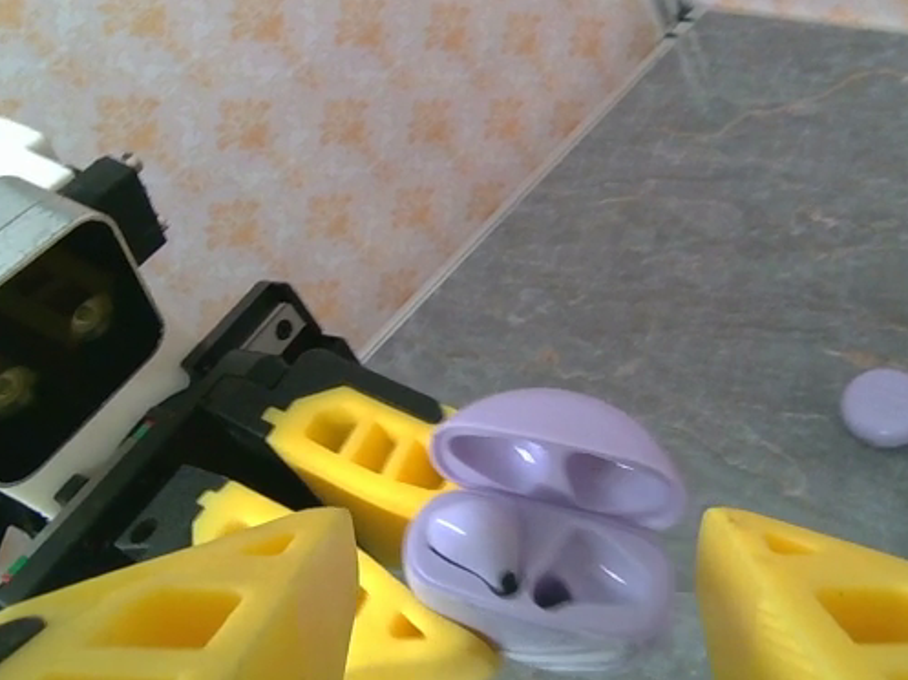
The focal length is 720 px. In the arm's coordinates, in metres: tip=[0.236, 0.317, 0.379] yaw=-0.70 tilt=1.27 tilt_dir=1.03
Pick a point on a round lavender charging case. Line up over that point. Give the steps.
Round lavender charging case: at (583, 483)
Going straight down, the gripper lands at: (632, 631)
Offset right in the picture ≈ -0.004 m
Offset up in the picture ≈ 0.023 m
Picture right, in the arm's axes = (cos(yaw), sin(yaw)) = (cos(-0.70), sin(-0.70)) = (0.765, -0.644)
Picture up, in the arm's axes = (-sin(yaw), cos(yaw)) = (0.644, 0.765)
Move = offset right · picture right + offset up · picture up = -0.004 · (0.765, -0.644) + 0.023 · (0.644, 0.765) = (0.012, 0.020) m
New position = tip + move = (0.236, 0.317) + (0.012, 0.020) = (0.248, 0.337) m
Distance to move = √(0.012² + 0.020²) = 0.023 m
Lined up before moving (within 0.02 m)? 0.023 ≥ 0.02, so no
